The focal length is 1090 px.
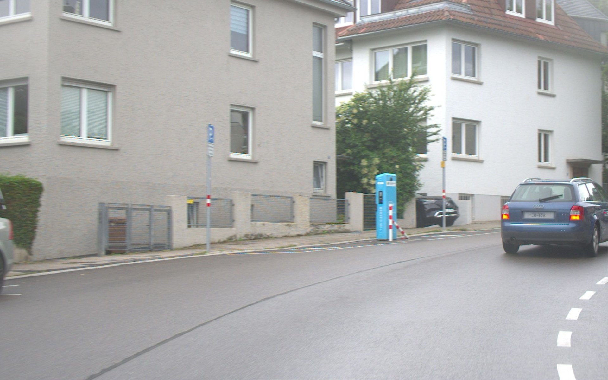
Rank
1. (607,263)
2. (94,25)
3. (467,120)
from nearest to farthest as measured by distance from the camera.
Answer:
1. (607,263)
2. (94,25)
3. (467,120)

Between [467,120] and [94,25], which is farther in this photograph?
[467,120]

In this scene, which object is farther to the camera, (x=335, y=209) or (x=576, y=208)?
(x=335, y=209)

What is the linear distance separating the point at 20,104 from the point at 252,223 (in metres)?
7.08

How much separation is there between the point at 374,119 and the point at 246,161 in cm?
717

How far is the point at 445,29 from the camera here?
134 ft

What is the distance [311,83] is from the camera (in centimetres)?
3398

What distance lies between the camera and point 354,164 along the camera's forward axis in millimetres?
37591

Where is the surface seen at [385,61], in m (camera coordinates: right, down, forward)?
(3.33, -4.95, 43.34)

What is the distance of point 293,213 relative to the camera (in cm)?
3299

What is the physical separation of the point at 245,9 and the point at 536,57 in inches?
653

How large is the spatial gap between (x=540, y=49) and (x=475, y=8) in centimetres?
442

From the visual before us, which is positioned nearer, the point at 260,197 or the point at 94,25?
the point at 94,25

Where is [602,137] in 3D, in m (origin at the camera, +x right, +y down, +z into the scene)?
(13.05, -2.08, 47.21)

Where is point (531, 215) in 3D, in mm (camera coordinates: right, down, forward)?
(4113, 523, 19422)

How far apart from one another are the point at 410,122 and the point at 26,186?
16988 mm

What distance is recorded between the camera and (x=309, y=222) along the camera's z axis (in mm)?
32182

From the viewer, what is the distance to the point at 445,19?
4025cm

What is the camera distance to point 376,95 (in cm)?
3735

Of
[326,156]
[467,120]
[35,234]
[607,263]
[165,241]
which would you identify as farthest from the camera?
[467,120]

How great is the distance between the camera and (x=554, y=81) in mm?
45214

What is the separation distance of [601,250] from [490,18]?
23382 millimetres

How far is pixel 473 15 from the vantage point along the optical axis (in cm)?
4093
